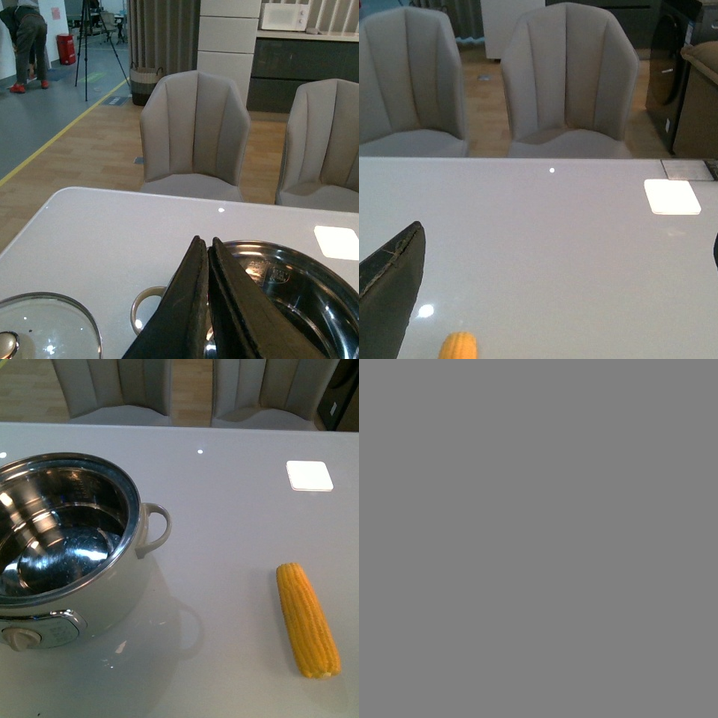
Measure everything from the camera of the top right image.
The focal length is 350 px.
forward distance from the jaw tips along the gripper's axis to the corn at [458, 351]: 14.1 cm.
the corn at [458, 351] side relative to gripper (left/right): Left.
